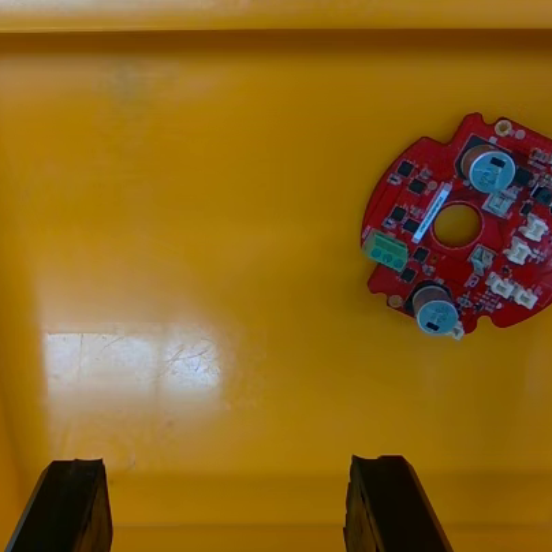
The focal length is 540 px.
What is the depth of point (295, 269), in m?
0.238
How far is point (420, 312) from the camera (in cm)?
22.2
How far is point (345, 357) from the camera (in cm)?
25.6
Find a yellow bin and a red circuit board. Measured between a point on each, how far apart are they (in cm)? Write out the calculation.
Yellow bin: pixel (155, 118), depth ≈ 21.3 cm
Red circuit board: pixel (545, 272), depth ≈ 22.2 cm
Offset in the image plane ≈ 17.3 cm
Depth offset = 22.2 - 21.3 = 0.9 cm
Distance = √(offset in the image plane² + depth offset²) = √(17.3² + 0.9²) = 17.3 cm
